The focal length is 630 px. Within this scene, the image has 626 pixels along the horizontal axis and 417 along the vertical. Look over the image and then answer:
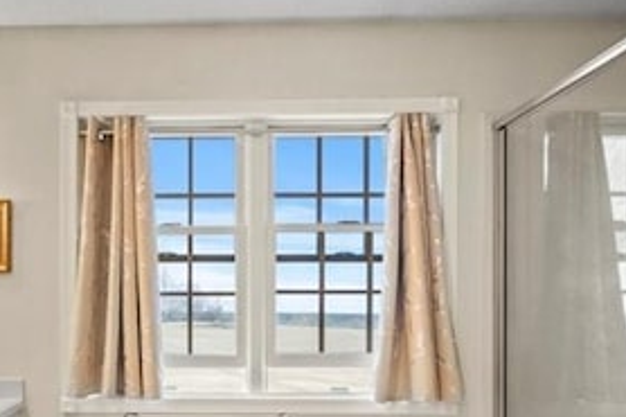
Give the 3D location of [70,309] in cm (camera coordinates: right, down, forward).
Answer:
(-101, 41, 247)

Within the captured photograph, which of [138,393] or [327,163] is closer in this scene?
[138,393]

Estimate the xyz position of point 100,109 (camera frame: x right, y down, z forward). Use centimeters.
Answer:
(-89, -41, 260)

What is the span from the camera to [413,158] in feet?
9.01

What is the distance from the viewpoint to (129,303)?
2.45 m

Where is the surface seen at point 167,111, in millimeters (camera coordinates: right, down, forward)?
(-616, -399, 2653)

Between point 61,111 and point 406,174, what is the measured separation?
1437 millimetres

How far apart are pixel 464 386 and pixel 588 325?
2.21 feet

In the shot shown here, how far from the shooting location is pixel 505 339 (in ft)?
8.75

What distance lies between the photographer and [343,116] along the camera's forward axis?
2.81 meters

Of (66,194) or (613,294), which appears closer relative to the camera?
(613,294)

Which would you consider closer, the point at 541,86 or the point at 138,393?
the point at 138,393

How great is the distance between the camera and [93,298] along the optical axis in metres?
2.47

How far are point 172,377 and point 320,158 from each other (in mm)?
1163

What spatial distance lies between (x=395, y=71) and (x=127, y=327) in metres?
1.53

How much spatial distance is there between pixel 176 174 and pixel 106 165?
12.7 inches

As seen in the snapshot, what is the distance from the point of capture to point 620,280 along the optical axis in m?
2.06

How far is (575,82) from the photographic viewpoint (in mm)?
2356

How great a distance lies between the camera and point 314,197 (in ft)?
9.35

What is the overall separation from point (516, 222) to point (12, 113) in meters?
2.08

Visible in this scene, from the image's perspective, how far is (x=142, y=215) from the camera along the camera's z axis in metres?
2.51
